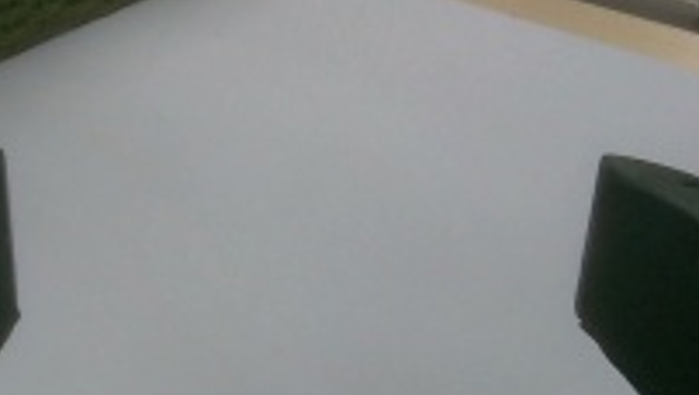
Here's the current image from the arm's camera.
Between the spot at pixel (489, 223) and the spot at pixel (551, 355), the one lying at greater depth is the spot at pixel (489, 223).
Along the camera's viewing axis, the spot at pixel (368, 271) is 31 cm out.
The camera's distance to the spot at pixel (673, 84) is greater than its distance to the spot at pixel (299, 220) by 11 cm.
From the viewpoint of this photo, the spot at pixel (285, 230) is 32 cm away.
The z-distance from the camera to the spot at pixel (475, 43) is 47 cm.
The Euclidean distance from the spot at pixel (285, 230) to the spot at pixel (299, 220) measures 1 cm.
